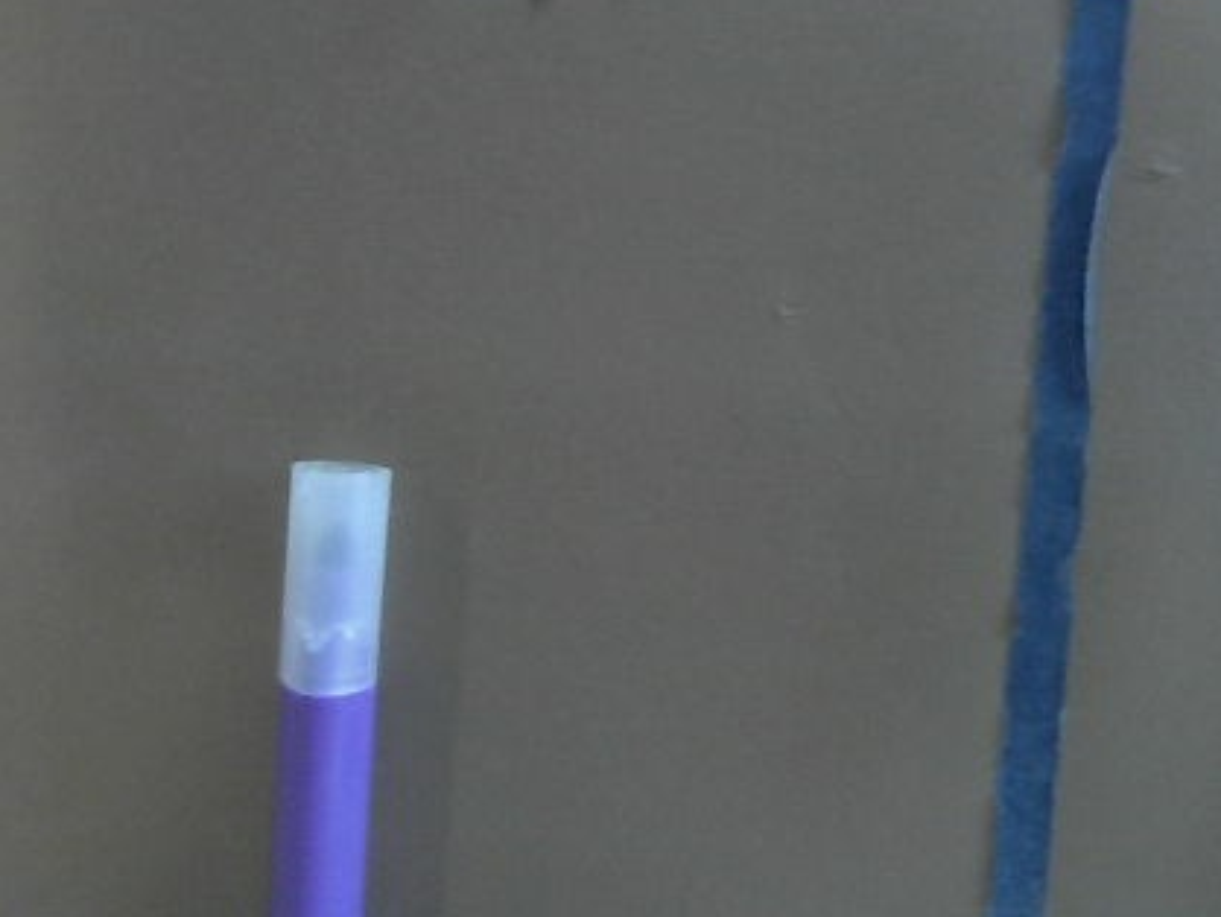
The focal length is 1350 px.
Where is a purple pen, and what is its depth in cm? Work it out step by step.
Pixel: (328, 883)
Edges: (278, 773), (372, 778)
Size in the image = √((372 - 278)² + (778 - 773)²) = 94 px
Actual size ≈ 1.5 cm
Depth = focal length · actual size / size in the image = 1350 · 1.5 / 94 = 21.5 cm
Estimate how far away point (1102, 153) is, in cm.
21.1
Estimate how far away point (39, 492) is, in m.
0.211
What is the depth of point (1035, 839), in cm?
22.3
